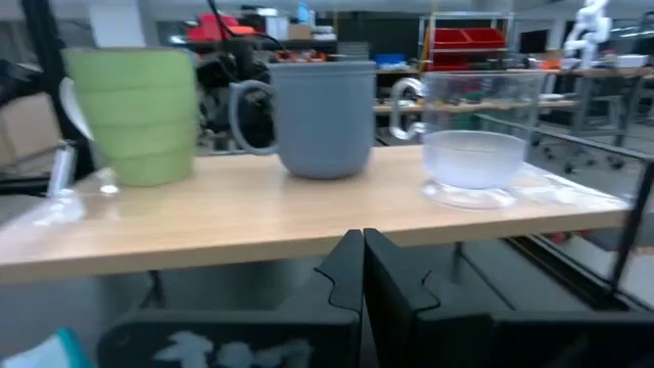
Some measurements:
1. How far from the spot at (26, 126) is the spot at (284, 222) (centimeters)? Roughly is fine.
I get 385 centimeters.
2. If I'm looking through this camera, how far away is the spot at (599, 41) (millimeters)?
Maybe 3016 millimeters.
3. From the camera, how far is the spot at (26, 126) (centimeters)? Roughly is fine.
It's roughly 293 centimeters from the lens.
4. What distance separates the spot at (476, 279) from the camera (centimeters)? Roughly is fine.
Around 40 centimeters.
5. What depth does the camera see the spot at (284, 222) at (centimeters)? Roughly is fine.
It's 21 centimeters away.
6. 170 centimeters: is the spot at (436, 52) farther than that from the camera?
yep
